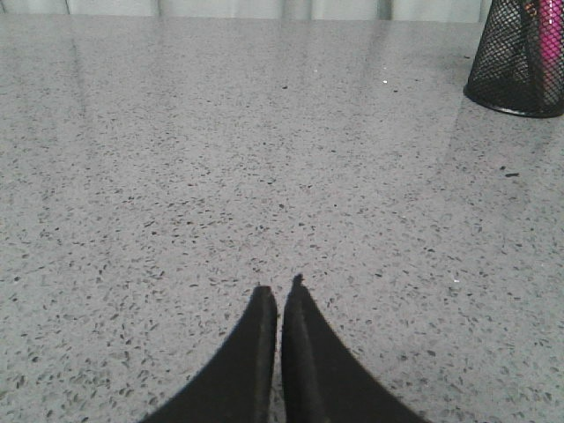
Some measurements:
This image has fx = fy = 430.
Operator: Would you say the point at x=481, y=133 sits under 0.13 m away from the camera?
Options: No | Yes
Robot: No
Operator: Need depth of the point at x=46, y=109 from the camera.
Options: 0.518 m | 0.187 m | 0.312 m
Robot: 0.312 m
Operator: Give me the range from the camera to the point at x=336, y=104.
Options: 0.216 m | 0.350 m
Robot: 0.350 m
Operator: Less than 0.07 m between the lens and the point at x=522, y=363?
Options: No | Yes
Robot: No
